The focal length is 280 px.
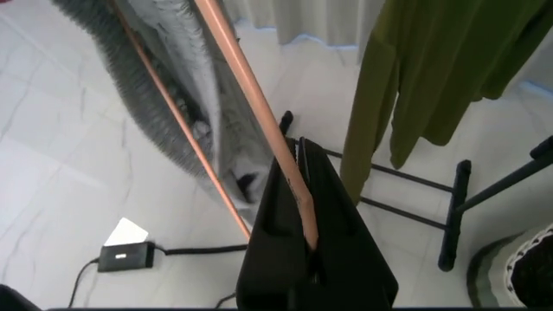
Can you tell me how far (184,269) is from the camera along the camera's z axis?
106.3 cm

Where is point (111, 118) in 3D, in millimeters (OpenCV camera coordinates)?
(-885, -199, 1465)

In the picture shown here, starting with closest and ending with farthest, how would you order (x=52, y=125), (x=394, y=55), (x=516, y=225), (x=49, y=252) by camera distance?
(x=394, y=55)
(x=516, y=225)
(x=49, y=252)
(x=52, y=125)

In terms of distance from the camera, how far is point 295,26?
55.93 inches

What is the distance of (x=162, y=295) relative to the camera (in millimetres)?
1032

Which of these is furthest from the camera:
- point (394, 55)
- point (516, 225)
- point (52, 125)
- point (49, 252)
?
point (52, 125)

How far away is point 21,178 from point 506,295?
193.6 cm

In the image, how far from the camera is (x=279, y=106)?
52.42 inches

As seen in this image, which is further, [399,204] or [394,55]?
[399,204]

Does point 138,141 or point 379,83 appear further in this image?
point 138,141

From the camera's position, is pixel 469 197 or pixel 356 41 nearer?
pixel 469 197

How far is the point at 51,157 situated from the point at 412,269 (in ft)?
5.684

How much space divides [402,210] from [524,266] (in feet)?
1.261

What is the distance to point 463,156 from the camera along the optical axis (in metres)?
1.079

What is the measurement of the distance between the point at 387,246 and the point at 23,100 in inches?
83.25

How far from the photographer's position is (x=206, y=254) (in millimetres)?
1079

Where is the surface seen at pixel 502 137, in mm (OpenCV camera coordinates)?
(889, -72, 1086)

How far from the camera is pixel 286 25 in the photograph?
4.591 ft

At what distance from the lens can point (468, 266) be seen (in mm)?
915

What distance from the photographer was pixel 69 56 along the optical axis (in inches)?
68.53

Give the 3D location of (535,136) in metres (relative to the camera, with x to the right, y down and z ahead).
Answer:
(1.002, -0.074, 1.068)

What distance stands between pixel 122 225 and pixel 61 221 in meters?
0.317

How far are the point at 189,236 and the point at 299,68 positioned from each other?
94.7cm
